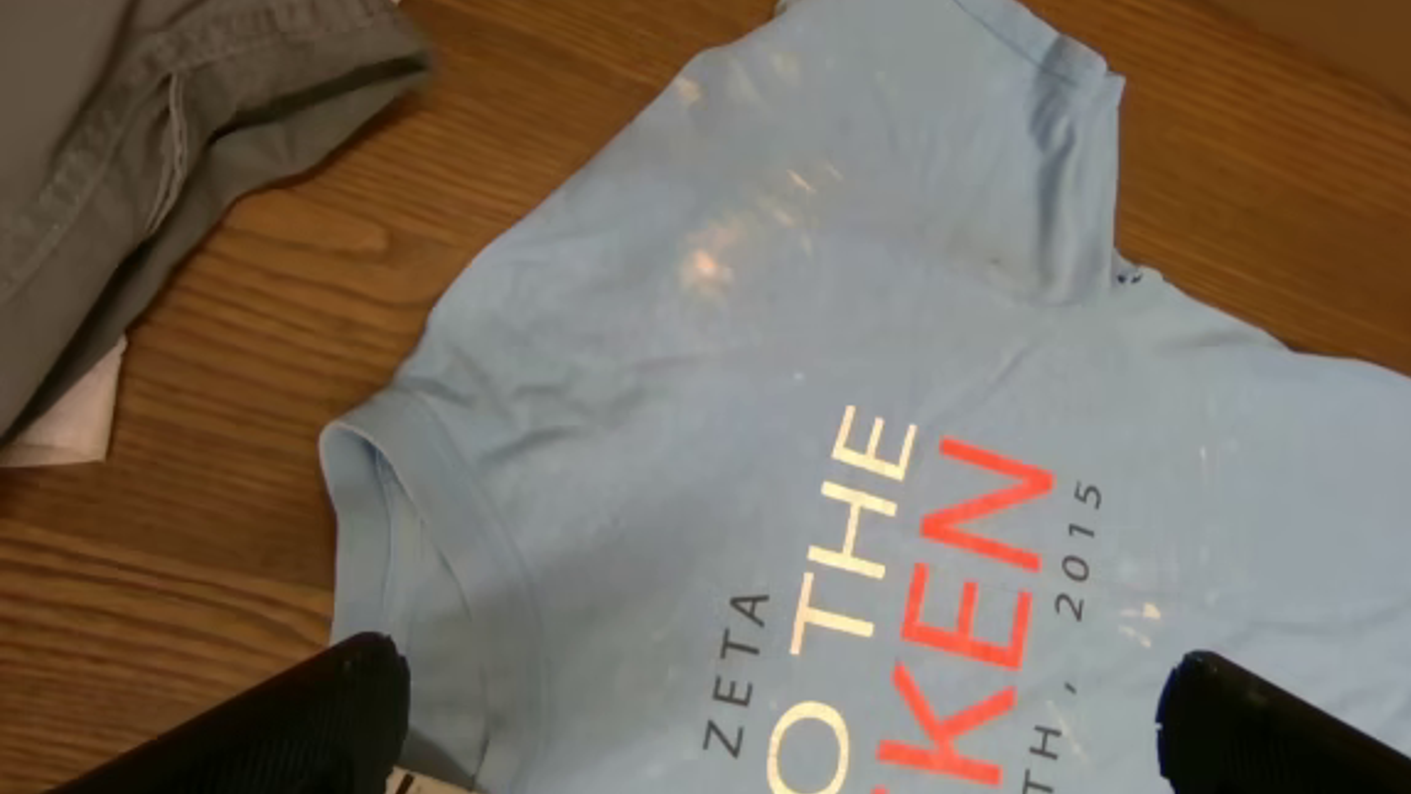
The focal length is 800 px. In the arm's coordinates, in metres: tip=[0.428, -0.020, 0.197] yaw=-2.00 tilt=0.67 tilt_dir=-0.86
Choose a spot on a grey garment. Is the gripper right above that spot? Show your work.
Grey garment: pixel (200, 65)
Where the gripper would land: (608, 566)
Gap right in the image ≈ -0.119 m
Gap up in the image ≈ 0.138 m
Image right, in the arm's axes = (cos(yaw), sin(yaw)) = (cos(-2.00), sin(-2.00)) = (-0.416, -0.909)
Image up, in the arm's axes = (-sin(yaw), cos(yaw)) = (0.909, -0.416)
Move = gap right × image right + gap up × image up = -0.119 × (-0.416, -0.909) + 0.138 × (0.909, -0.416) = (0.175, 0.051) m
Goal = tip + move = (0.428, -0.020) + (0.175, 0.051) = (0.603, 0.031) m
Distance to move = √(0.175² + 0.051²) = 0.182 m
Lined up (within 0.02 m)? 0.182 ≥ 0.02, so no
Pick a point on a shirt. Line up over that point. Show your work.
Shirt: pixel (822, 478)
Where the gripper would land: (608, 566)
Gap right in the image ≈ 0.080 m
Gap up in the image ≈ 0.033 m
Image right, in the arm's axes = (cos(yaw), sin(yaw)) = (cos(-2.00), sin(-2.00)) = (-0.416, -0.909)
Image up, in the arm's axes = (-sin(yaw), cos(yaw)) = (0.909, -0.416)
Move = gap right × image right + gap up × image up = 0.080 × (-0.416, -0.909) + 0.033 × (0.909, -0.416) = (-0.003, -0.086) m
Goal = tip + move = (0.428, -0.020) + (-0.003, -0.086) = (0.425, -0.106) m
Distance to move = √((-0.003)² + (-0.086)²) = 0.086 m
Lined up before moving (within 0.02 m)? 0.086 ≥ 0.02, so no
